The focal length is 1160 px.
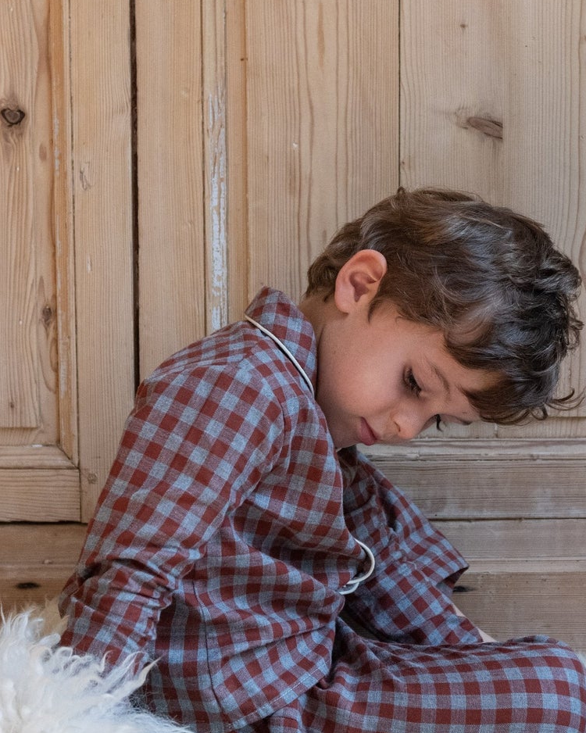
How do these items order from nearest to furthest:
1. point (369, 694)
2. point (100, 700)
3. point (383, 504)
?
point (100, 700), point (369, 694), point (383, 504)

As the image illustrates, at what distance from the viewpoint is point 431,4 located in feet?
4.35

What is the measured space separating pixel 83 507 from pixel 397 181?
0.54 metres

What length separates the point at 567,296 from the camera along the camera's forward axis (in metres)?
1.12

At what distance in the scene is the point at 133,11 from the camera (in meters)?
1.35

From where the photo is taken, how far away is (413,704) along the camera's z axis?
42.7 inches

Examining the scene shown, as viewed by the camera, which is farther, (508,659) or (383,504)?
(383,504)

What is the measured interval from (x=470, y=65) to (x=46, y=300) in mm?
580

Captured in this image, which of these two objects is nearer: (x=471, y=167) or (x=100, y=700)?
(x=100, y=700)

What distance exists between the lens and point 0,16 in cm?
137

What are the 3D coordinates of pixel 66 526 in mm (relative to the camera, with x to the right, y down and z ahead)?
(-270, 190, 1446)

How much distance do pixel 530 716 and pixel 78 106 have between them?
0.84 meters

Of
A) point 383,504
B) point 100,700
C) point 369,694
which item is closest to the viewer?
point 100,700

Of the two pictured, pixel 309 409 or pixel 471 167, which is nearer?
pixel 309 409

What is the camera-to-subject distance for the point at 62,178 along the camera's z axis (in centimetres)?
139

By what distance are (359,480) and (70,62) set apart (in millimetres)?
591

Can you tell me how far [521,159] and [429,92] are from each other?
13 centimetres

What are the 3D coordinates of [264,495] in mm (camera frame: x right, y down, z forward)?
(-25, 119, 1094)

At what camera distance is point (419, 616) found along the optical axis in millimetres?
1284

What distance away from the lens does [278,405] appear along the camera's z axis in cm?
104

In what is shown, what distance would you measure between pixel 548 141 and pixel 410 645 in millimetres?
594

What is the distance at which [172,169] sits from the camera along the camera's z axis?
1376 mm

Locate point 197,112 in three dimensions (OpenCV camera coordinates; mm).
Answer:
(-113, -299, 1363)
